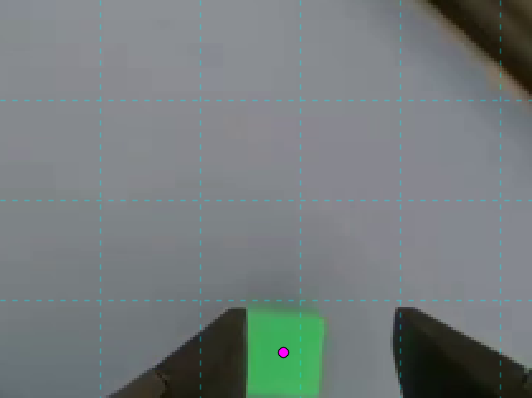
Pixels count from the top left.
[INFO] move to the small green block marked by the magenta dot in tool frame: Left: 7 mm; down: 31 mm; forward: 37 mm.
